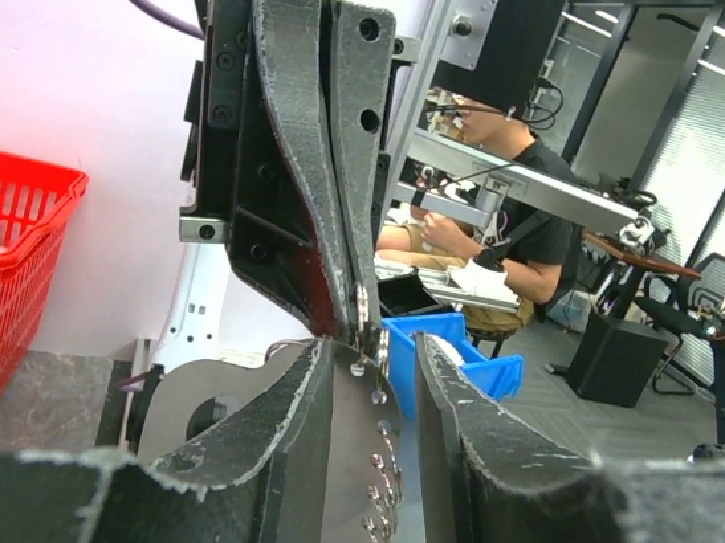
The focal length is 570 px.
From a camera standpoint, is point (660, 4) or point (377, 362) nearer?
point (377, 362)

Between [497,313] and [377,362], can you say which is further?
[497,313]

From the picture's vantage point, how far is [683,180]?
177.83 inches

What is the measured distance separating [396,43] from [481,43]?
78.3cm

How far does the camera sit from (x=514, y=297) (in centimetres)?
153.6

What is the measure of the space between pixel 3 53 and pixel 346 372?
2.414 feet

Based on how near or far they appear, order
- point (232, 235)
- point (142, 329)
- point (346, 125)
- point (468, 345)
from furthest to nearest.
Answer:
point (468, 345) > point (142, 329) > point (232, 235) > point (346, 125)

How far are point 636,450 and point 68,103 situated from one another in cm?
292.5

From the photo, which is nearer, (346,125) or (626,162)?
(346,125)

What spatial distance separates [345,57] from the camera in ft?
0.64

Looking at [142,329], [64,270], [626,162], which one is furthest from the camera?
[626,162]

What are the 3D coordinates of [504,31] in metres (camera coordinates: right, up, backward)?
(0.227, 0.384, -0.908)

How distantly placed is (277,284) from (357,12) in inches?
3.84

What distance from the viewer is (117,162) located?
76.2 centimetres

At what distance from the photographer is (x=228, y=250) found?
0.22 meters

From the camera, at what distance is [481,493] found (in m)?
0.06

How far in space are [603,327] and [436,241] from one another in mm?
2040

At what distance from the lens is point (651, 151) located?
4717mm

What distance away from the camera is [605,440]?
2794 millimetres

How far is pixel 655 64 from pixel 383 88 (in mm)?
5494

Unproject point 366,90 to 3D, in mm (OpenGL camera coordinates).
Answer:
(1, 62, -196)

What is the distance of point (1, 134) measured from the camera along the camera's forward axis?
2.360ft

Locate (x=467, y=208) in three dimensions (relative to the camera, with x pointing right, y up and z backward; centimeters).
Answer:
(18.1, 10.8, -98.4)
